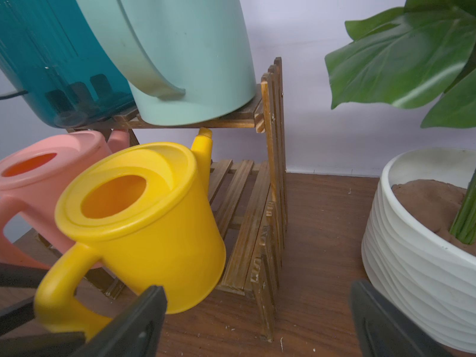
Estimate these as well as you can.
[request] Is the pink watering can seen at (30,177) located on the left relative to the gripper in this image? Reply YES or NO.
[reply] YES
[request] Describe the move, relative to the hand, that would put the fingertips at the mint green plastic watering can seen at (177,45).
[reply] left by 0.053m / up by 0.104m / forward by 0.106m
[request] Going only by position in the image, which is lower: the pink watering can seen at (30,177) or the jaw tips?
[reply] the jaw tips
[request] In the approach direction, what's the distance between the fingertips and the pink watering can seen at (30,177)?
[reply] 0.093m
